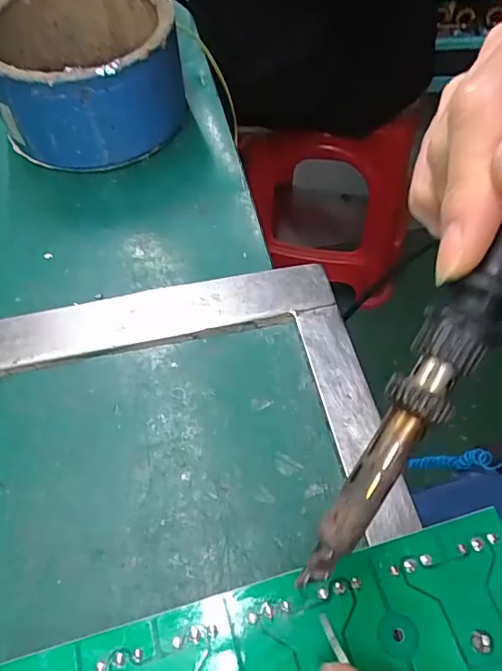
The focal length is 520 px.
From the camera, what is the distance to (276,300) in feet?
0.908

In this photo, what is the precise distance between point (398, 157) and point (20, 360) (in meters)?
0.854

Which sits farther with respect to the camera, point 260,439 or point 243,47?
point 243,47

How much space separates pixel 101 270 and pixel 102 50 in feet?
0.663

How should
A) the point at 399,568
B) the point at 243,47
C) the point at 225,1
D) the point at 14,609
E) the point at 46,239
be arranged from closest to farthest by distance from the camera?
the point at 399,568 < the point at 14,609 < the point at 46,239 < the point at 225,1 < the point at 243,47

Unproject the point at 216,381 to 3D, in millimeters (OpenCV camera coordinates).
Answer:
(-17, 24, 260)

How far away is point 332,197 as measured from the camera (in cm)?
152.7

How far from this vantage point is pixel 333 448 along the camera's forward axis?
23.6 cm

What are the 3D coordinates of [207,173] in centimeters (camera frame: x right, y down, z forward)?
(-2.8, -10.5, 34.4)

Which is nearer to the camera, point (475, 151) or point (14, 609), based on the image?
point (475, 151)

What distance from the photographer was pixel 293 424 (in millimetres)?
245

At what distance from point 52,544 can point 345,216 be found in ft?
4.049

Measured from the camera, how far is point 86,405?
0.255 metres

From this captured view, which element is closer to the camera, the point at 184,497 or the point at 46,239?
the point at 184,497

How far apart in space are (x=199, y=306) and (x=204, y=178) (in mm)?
106

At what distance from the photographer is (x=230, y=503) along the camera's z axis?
0.739ft

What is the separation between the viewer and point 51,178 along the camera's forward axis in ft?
1.114

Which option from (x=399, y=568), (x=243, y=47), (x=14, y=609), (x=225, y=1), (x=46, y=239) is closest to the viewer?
(x=399, y=568)

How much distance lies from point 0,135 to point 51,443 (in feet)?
0.755

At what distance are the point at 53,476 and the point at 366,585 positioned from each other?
15.1cm

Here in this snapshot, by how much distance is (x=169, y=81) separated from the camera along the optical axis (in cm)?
33.2

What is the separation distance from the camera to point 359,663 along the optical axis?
5.57 inches

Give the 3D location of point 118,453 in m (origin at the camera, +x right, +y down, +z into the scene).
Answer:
(-0.062, 0.056, 0.240)
